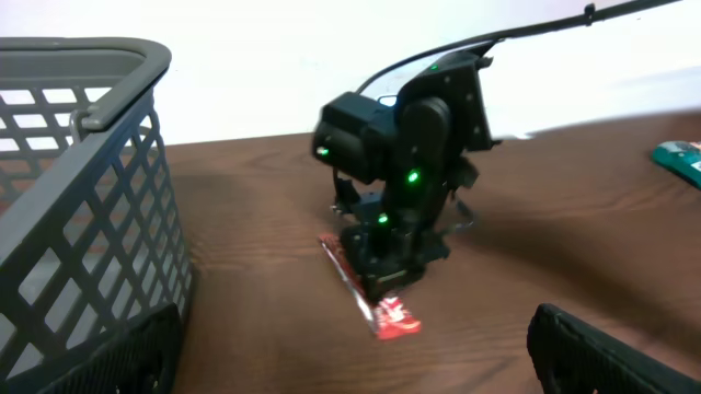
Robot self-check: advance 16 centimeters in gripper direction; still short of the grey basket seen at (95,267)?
no
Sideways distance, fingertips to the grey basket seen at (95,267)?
14.9 centimeters left
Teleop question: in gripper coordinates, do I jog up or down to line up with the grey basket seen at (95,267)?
down
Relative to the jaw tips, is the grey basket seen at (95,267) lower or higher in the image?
higher
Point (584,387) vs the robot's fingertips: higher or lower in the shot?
lower
